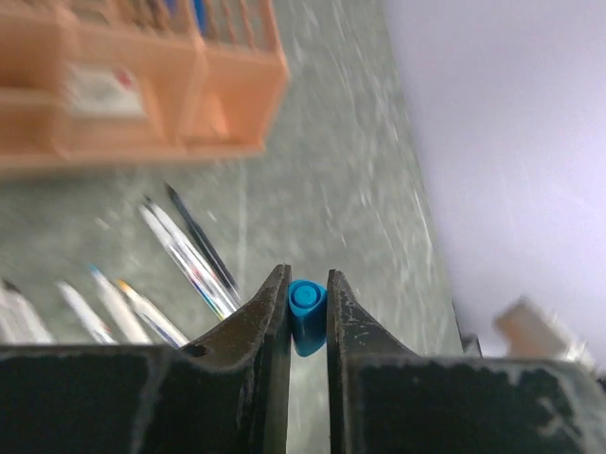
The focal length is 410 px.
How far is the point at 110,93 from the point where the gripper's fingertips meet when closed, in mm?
207

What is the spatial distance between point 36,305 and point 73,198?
7.3cm

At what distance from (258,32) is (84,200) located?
0.192 metres

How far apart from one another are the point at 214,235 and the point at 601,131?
564 millimetres

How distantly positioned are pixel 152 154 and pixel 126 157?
19 mm

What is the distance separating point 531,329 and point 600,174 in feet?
1.667

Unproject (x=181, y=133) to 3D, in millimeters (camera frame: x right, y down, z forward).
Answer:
(-88, -68, 303)

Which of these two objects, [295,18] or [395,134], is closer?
[295,18]

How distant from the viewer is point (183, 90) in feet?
0.950

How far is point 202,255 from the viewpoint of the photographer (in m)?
0.348

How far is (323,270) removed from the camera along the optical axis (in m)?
0.465

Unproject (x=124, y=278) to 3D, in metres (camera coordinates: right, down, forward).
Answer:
(-0.129, 0.037, 0.304)

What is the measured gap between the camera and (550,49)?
0.579m

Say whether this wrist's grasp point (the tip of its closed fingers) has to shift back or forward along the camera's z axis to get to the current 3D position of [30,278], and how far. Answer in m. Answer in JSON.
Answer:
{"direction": "forward", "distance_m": 0.114}

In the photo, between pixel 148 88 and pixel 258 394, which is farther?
pixel 148 88

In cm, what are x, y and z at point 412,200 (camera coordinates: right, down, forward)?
(17.6, -4.2, 64.8)

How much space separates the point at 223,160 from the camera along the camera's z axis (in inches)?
15.10

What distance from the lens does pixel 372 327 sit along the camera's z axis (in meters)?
0.090

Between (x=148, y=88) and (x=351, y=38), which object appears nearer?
(x=148, y=88)

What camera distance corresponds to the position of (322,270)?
1.520 ft

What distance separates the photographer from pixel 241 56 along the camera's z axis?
0.302 m

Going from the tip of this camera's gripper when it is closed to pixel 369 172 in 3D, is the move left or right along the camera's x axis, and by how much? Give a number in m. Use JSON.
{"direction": "right", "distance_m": 0.090}

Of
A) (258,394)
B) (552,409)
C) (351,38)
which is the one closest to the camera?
(552,409)

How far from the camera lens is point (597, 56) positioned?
54.6 centimetres

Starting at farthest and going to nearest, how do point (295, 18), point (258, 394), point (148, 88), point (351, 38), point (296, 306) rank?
1. point (351, 38)
2. point (295, 18)
3. point (148, 88)
4. point (296, 306)
5. point (258, 394)

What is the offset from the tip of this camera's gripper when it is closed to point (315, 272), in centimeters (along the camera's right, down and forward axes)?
(1.1, 3.2, 30.5)

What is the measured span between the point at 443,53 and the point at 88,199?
0.614 meters
